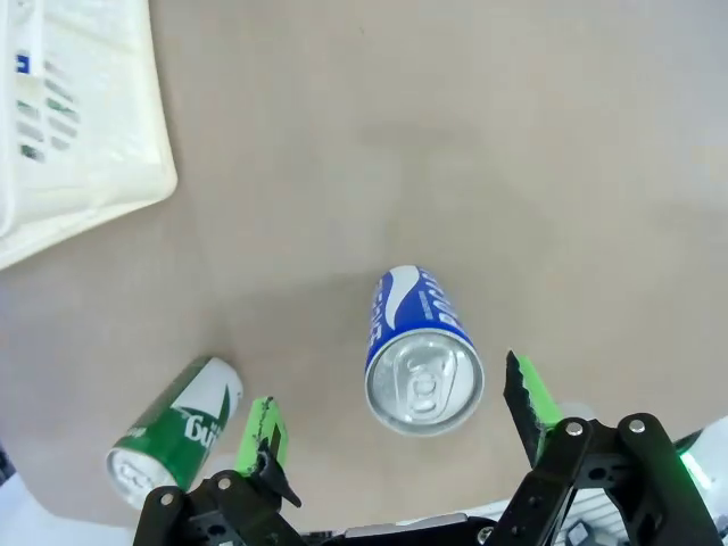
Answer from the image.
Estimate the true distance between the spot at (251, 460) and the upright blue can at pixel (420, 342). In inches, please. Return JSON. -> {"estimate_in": 3.5}
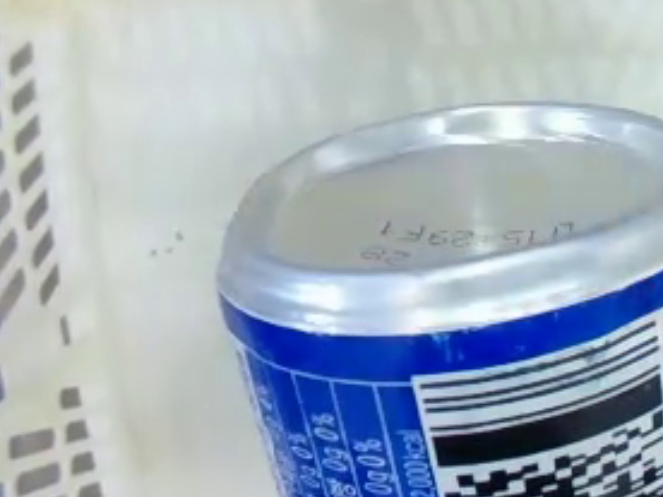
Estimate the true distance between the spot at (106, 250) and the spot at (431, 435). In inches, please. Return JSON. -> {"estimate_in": 9.6}
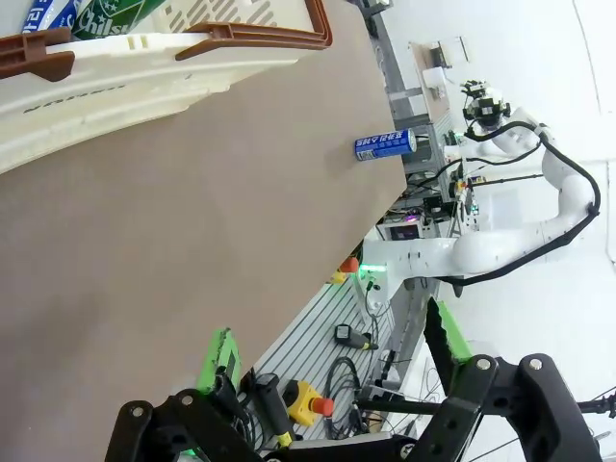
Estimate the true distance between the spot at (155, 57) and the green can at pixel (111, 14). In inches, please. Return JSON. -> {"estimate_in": 5.5}
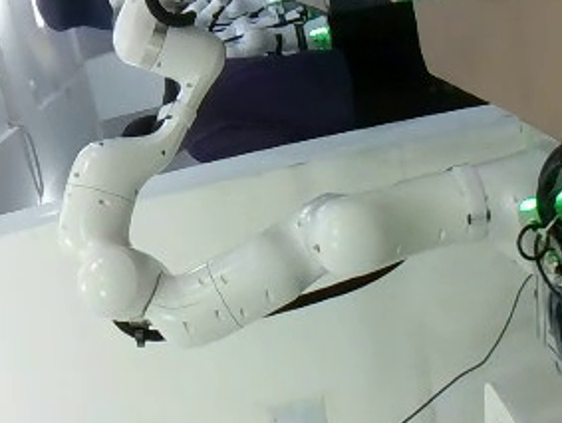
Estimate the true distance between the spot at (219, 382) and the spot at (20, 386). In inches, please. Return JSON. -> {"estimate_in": 25.2}
